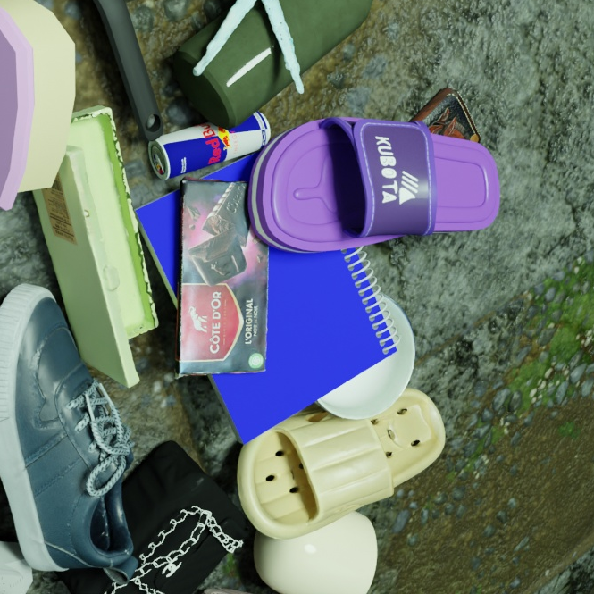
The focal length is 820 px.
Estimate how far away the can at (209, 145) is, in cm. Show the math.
Edges: (149, 161), (270, 127)
True size parallel to the image plane: about 9.7 cm
Apparent size = sqrt((270 - 149)^2 + (161 - 127)^2) = 126 px
Distance = focal length * true size / apparent size = 820 * 9.7 / 126 = 63.1 cm
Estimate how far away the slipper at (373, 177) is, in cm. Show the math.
Edges: (248, 199), (495, 163)
True size parallel to the image plane: about 20.4 cm
Apparent size = sqrt((495 - 248)^2 + (199 - 163)^2) = 250 px
Distance = focal length * true size / apparent size = 820 * 20.4 / 250 = 66.9 cm
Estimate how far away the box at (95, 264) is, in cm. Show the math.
Edges: (72, 117), (134, 385)
True size parallel to the image plane: about 20.2 cm
Apparent size = sqrt((134 - 72)^2 + (385 - 117)^2) = 275 px
Distance = focal length * true size / apparent size = 820 * 20.2 / 275 = 60.2 cm
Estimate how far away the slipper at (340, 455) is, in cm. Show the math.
Edges: (240, 502), (439, 411)
True size parallel to the image plane: about 20.8 cm
Apparent size = sqrt((439 - 240)^2 + (502 - 411)^2) = 219 px
Distance = focal length * true size / apparent size = 820 * 20.8 / 219 = 77.9 cm
